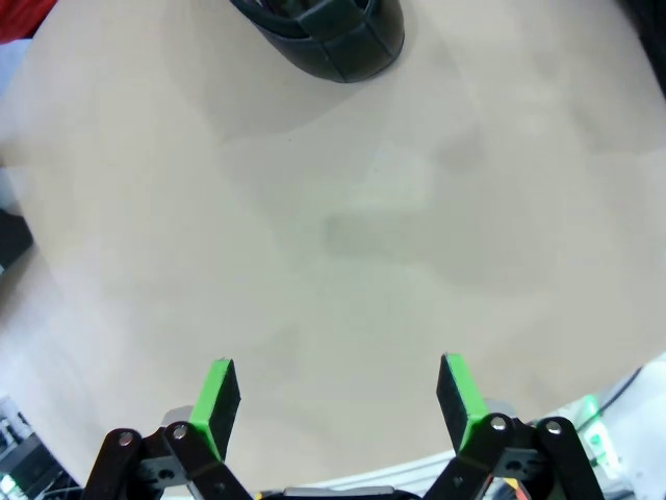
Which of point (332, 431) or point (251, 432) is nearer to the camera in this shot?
point (332, 431)

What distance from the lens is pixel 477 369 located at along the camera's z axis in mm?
276

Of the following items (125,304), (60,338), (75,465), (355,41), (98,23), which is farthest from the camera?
(75,465)

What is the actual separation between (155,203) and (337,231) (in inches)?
6.26

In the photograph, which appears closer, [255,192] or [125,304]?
[255,192]

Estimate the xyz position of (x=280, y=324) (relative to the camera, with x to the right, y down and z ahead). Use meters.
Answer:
(-0.043, 0.055, 0.303)

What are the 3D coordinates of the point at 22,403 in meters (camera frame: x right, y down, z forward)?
(-0.628, 0.295, 0.530)

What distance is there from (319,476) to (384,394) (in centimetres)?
14.5

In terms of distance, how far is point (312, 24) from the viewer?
5.24 inches

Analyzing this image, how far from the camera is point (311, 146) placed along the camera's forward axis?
0.820 ft

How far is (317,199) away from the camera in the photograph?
0.261 meters

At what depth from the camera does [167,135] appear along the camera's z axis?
27.2cm

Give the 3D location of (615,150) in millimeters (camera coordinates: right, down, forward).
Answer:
(193, -73, 199)

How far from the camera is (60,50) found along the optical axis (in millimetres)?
267

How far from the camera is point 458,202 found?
0.787 ft

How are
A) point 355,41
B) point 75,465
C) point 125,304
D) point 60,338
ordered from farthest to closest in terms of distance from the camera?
1. point 75,465
2. point 60,338
3. point 125,304
4. point 355,41

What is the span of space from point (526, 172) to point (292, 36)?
6.63 inches

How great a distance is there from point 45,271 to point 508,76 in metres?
0.509

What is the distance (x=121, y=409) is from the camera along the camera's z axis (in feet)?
1.351

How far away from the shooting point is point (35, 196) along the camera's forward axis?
33.2 cm

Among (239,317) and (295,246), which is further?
(239,317)

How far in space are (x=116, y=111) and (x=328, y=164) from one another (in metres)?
0.199

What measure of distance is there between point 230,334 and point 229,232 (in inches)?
3.70
